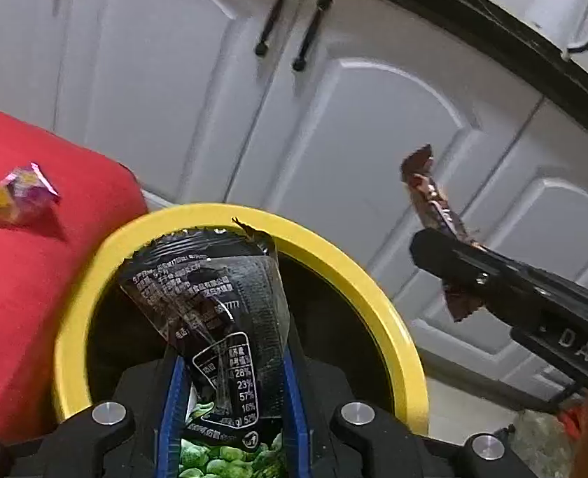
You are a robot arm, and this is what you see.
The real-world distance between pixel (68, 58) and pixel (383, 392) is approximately 76 centimetres.
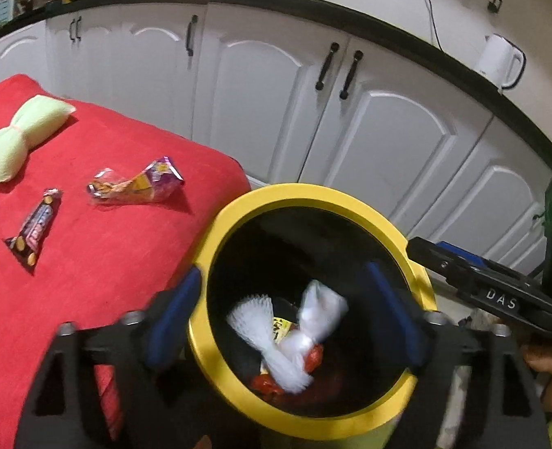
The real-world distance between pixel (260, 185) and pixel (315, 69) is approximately 42 centimetres.
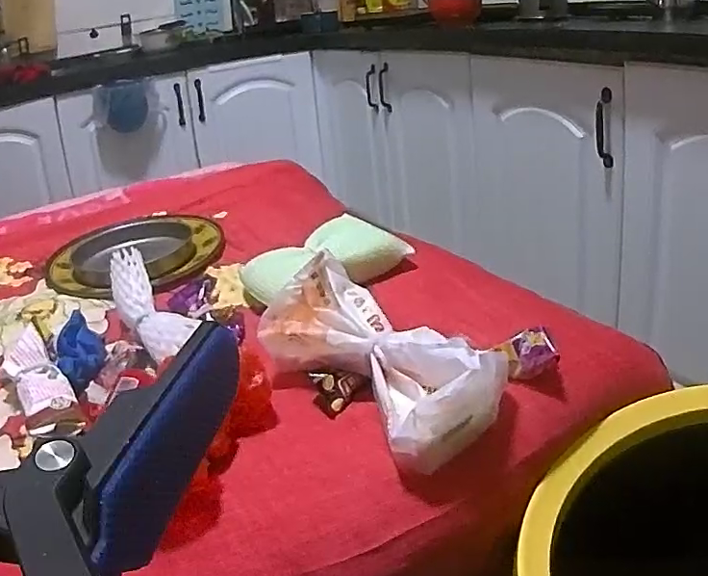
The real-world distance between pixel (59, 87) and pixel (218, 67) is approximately 50 centimetres.
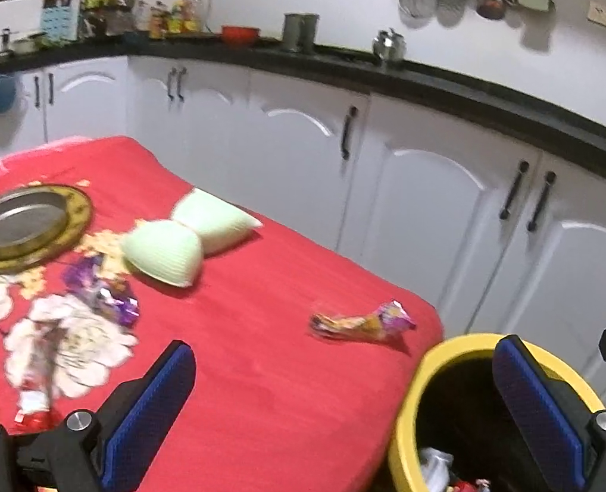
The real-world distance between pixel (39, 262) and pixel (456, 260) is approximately 76 centimetres.
